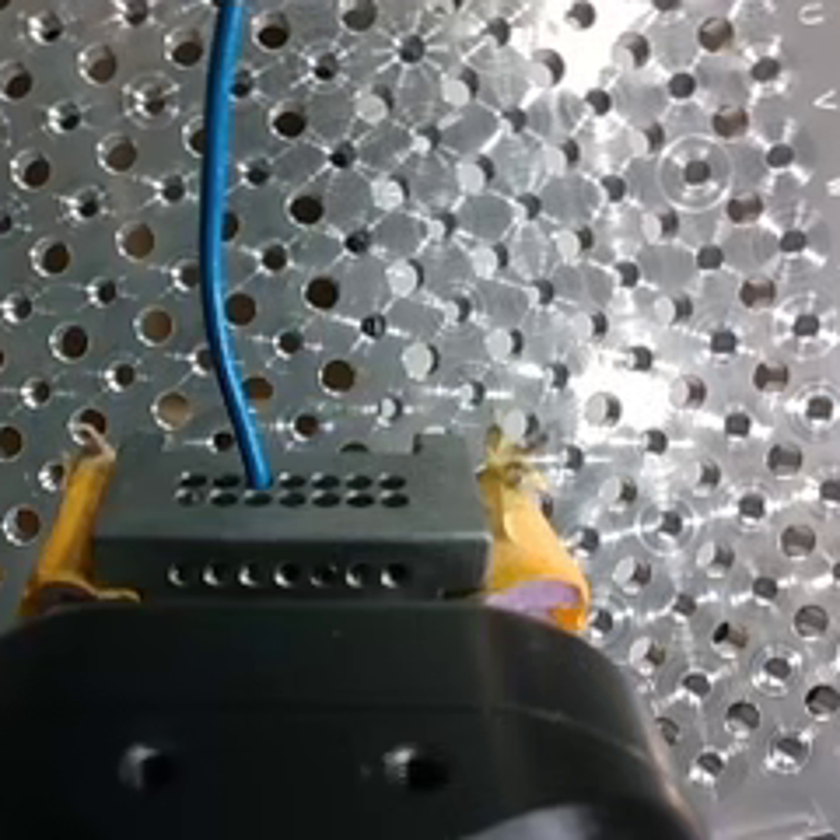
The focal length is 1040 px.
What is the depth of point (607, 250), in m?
0.249
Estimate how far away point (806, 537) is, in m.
0.256
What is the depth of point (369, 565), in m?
0.111
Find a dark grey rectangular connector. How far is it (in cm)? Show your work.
Position in the image: (365, 526)
Edges: (99, 518), (484, 518)
Size in pixels = 484 − 99 = 385 px
Real size ≈ 4.2 cm
Depth = focal length × real size / size in pixels = 1040 × 4.2 / 385 = 11.3 cm
